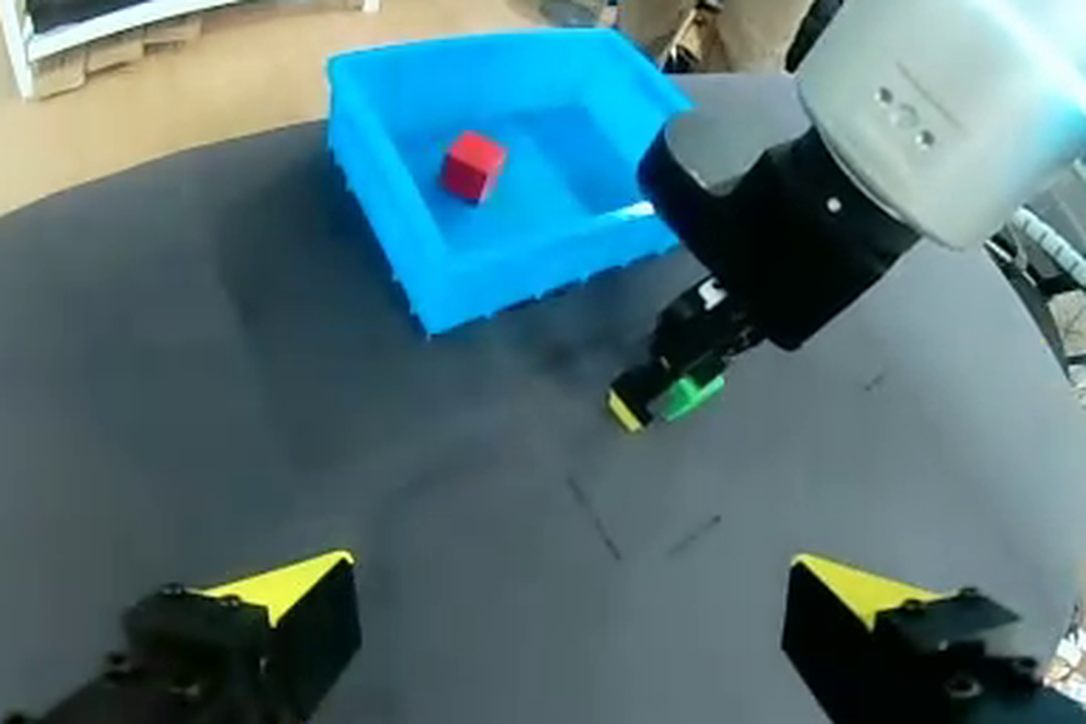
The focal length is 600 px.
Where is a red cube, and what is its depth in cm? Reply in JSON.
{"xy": [470, 168], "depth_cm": 34.1}
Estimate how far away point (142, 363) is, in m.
0.248
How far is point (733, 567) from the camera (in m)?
0.306
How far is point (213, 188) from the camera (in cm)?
31.0
